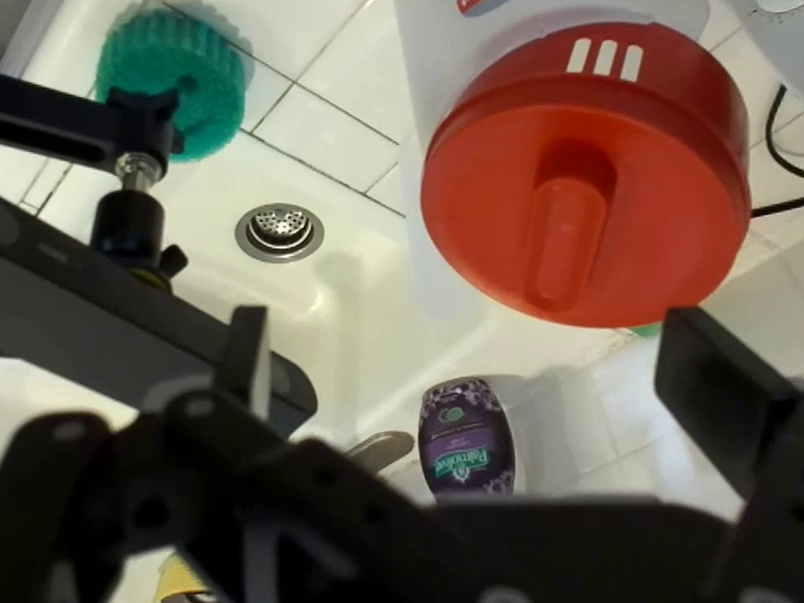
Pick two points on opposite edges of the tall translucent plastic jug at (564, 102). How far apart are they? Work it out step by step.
Real size ≈ 12.3 cm
Edge pixels: (415, 121), (735, 81)
Size in pixels = sqrt((735 - 415)^2 + (121 - 81)^2) = 322 px
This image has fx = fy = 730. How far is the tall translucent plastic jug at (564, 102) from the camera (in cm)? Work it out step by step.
Distance = focal length * real size / size in pixels = 730 * 12.3 / 322 = 27.9 cm
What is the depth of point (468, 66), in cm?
28.9
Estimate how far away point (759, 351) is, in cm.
66.9
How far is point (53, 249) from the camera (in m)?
0.23
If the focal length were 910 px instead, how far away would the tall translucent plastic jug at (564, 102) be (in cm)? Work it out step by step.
Distance = focal length * real size / size in pixels = 910 * 12.3 / 322 = 34.8 cm
